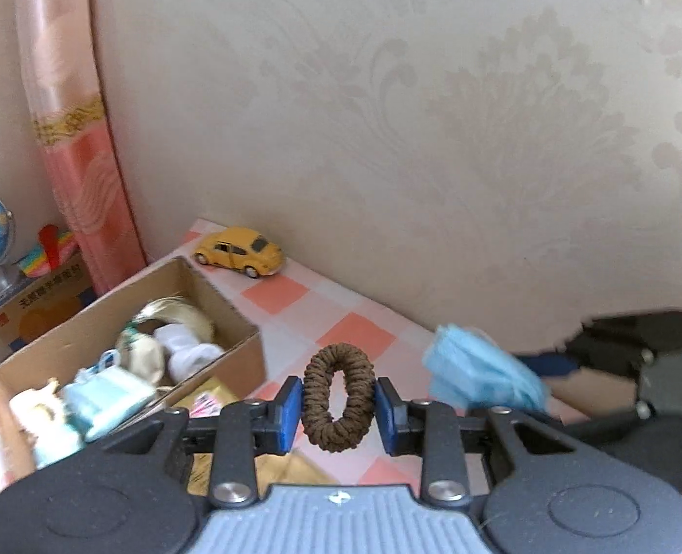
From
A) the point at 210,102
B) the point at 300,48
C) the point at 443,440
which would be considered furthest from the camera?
the point at 210,102

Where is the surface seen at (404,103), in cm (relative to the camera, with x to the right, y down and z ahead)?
(4.9, -13.6, 25.7)

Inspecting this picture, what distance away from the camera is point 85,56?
493 mm

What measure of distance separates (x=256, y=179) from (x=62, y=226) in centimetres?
89.8

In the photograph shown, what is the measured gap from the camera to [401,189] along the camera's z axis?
0.301 m

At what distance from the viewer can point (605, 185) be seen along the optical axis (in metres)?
0.190

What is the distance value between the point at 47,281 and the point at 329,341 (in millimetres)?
854

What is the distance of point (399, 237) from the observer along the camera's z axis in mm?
328

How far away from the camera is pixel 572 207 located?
0.703ft

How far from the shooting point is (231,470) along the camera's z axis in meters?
0.065

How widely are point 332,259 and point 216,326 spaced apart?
14.5 cm

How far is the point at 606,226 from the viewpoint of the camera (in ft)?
0.662

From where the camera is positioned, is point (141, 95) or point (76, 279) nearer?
point (141, 95)

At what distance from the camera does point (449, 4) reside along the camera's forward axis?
0.192 m

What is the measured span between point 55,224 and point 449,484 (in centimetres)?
125.3

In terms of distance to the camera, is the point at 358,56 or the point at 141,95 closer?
the point at 358,56

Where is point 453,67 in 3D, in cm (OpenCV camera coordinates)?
(7.9, -15.0, 21.8)

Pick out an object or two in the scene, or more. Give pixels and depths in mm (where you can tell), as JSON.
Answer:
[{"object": "yellow toy car", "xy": [241, 252], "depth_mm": 401}, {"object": "checked cloth", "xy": [357, 336]}, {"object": "open box", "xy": [113, 313], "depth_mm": 287}, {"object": "brown scrunchie", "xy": [338, 400]}]
